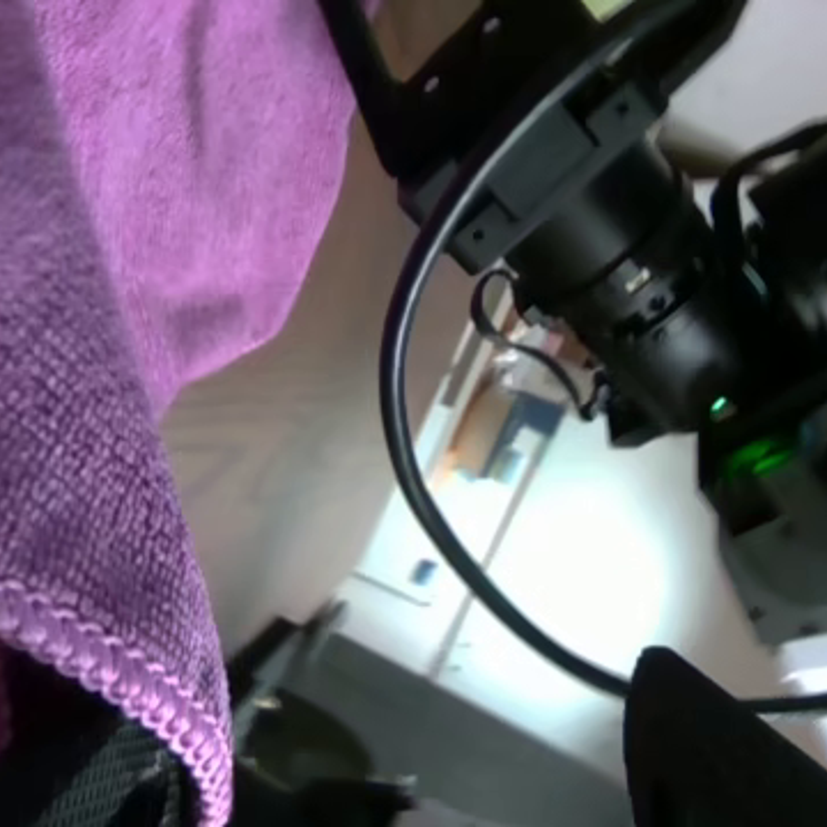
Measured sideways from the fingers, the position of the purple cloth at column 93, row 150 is 7.3 cm to the left.
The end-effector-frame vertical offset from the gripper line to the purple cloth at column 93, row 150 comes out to 5.1 cm up.
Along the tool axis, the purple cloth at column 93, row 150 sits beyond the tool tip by 11.0 cm.
